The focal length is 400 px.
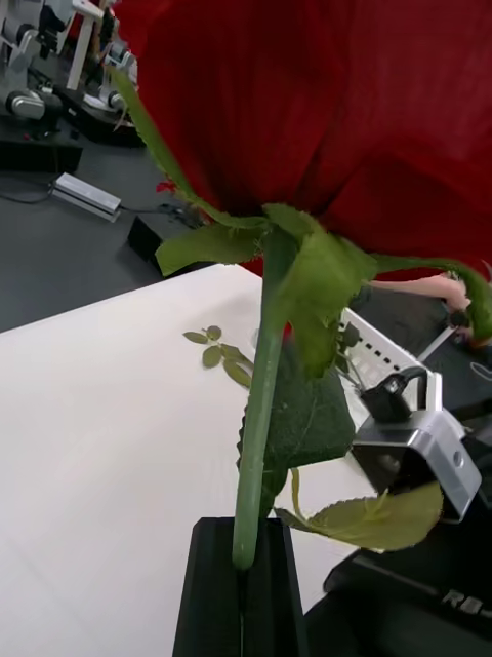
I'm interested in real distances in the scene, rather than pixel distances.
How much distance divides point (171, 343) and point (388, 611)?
549mm

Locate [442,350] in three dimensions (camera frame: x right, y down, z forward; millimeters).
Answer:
(1812, 199, 3652)

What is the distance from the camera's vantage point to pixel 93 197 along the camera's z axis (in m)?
2.383

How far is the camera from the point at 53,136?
2.493 m

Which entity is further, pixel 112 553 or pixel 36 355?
pixel 36 355

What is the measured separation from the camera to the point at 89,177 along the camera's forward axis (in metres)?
2.732

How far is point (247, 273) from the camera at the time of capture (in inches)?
41.29

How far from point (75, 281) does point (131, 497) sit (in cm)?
162.1

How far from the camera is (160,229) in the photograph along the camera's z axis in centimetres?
227.6

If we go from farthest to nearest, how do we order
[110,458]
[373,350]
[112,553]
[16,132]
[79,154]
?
[79,154]
[16,132]
[373,350]
[110,458]
[112,553]

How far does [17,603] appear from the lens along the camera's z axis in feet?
1.086

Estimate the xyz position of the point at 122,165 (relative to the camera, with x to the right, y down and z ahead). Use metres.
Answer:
(-0.964, -1.299, 3.188)

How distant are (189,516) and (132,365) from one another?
0.235 meters

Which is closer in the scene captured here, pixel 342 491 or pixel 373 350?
pixel 342 491

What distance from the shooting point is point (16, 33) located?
2.645 meters

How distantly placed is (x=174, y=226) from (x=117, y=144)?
1.586 m

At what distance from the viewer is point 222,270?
38.88 inches
